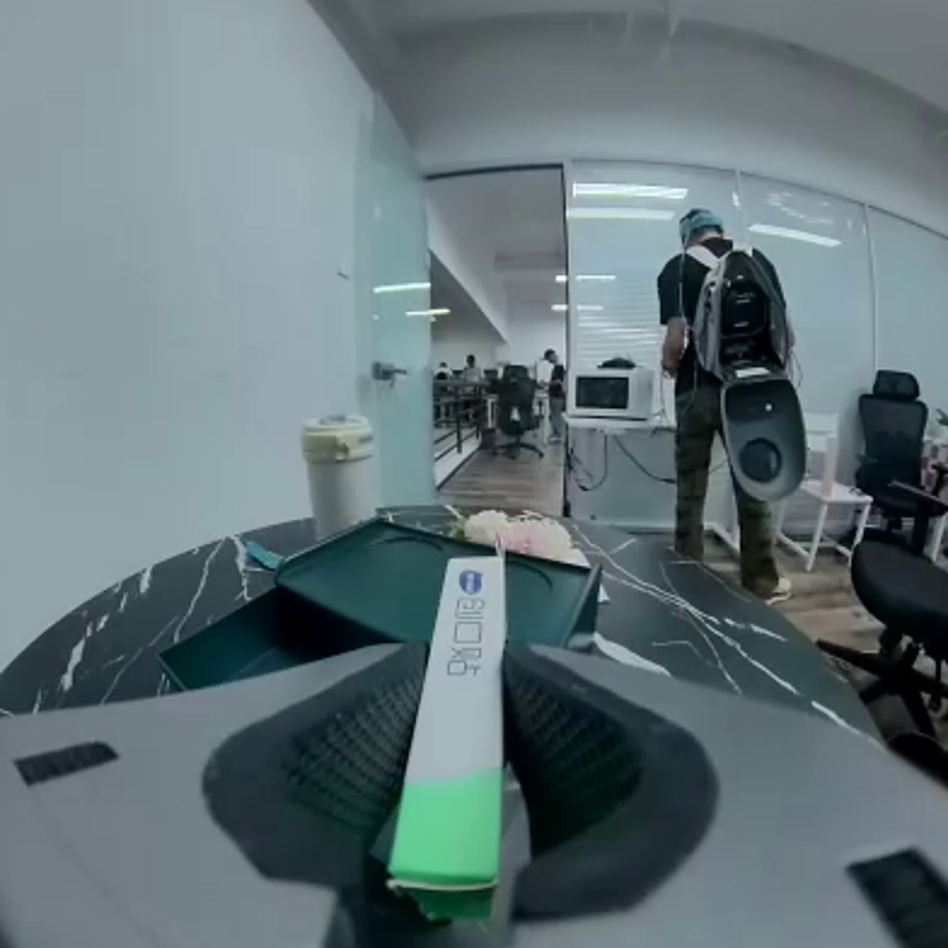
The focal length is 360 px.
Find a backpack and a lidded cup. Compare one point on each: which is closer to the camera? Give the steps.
Backpack: pixel (746, 318), depth ~ 105.1 cm
Lidded cup: pixel (334, 475), depth ~ 41.5 cm
Depths: 41.5 < 105.1
Answer: lidded cup
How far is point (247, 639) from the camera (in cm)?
26.1
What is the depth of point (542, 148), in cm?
179.6
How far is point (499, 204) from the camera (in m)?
2.39
